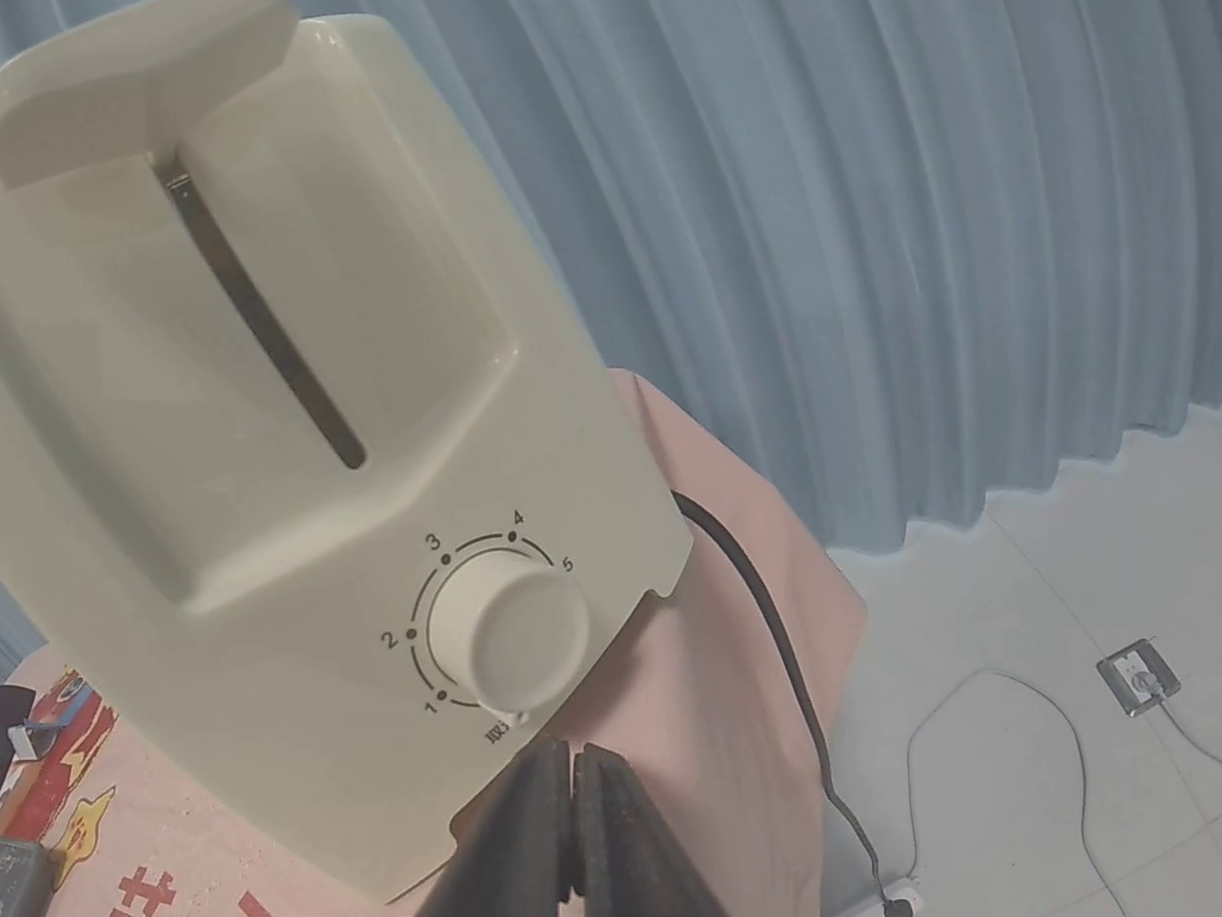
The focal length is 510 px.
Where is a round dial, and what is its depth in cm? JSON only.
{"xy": [507, 625], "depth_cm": 8.8}
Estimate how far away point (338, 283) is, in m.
0.08
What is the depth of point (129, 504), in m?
0.06
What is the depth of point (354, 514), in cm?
8.4
